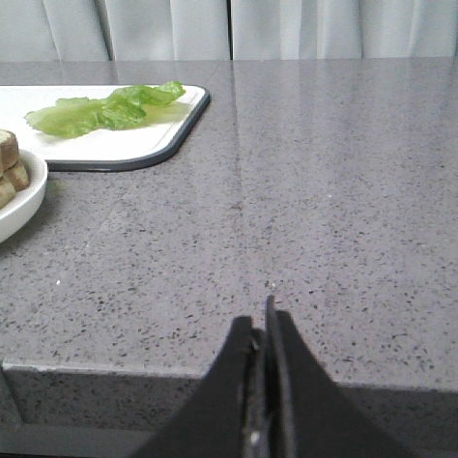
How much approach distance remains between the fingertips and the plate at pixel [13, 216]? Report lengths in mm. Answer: 165 mm
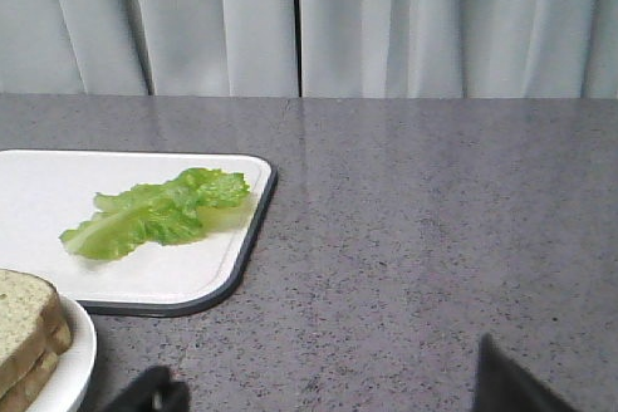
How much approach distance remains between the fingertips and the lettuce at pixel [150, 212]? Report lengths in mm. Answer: 375 mm
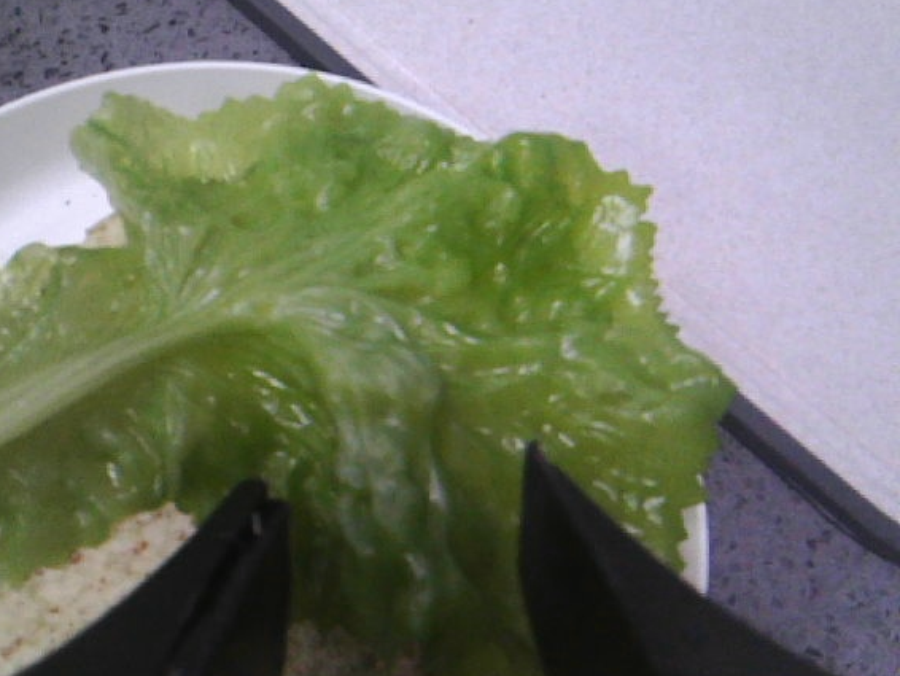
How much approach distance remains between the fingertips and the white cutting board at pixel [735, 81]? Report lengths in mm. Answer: 121 mm
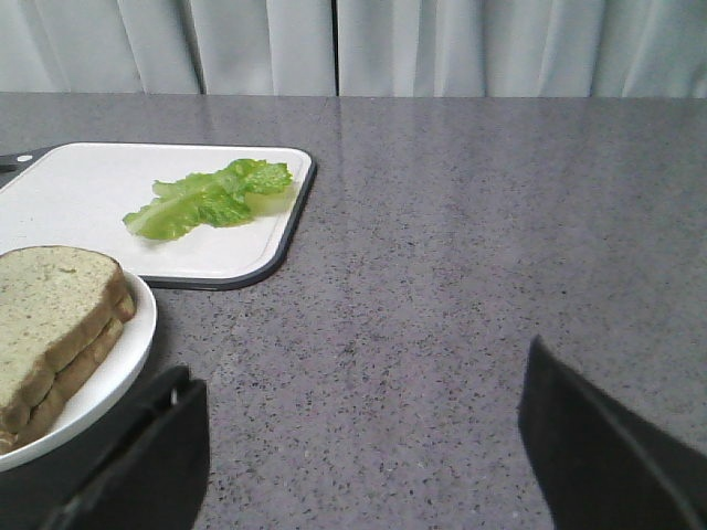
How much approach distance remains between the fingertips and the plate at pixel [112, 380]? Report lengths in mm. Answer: 190 mm
